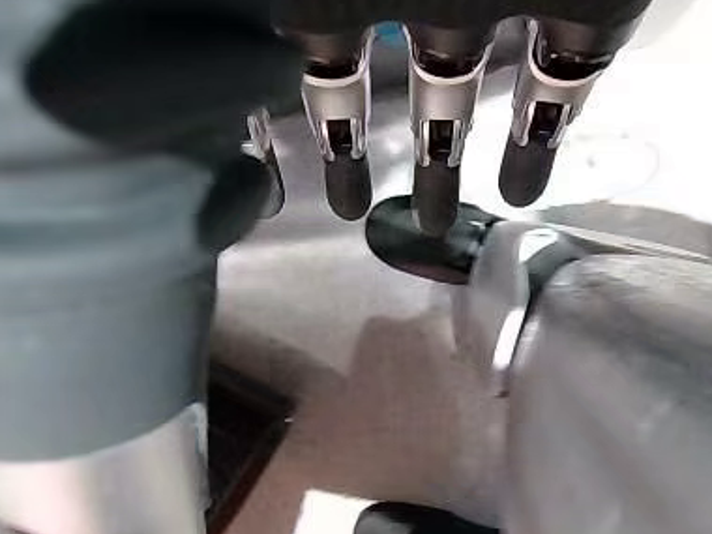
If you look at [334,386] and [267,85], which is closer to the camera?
[267,85]

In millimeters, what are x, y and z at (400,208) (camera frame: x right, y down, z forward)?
(40, -51, 551)

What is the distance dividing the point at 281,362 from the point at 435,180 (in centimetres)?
44.0

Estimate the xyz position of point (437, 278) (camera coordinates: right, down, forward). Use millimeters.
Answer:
(76, 11, 557)

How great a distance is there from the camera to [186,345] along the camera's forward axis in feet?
0.23

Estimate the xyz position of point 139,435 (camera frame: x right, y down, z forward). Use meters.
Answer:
(-0.025, 0.020, 0.067)

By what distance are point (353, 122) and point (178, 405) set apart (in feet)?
0.37

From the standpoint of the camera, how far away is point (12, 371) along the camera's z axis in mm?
59

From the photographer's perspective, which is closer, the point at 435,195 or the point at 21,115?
the point at 21,115

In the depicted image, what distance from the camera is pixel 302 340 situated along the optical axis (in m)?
0.60

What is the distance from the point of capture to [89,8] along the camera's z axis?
0.05m

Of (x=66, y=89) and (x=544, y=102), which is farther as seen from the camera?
(x=544, y=102)

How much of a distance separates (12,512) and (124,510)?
1.3 cm

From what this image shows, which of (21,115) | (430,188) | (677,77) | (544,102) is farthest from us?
(677,77)

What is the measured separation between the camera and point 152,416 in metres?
0.07

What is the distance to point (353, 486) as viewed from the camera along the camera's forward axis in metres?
0.61

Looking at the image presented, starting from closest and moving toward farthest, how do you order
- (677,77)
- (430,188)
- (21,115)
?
1. (21,115)
2. (430,188)
3. (677,77)

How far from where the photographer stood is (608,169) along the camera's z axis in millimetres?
594

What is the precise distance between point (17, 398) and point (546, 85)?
0.423ft

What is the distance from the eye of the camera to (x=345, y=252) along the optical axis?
58.8cm

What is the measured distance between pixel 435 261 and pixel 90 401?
0.49 m

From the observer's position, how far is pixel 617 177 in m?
0.59
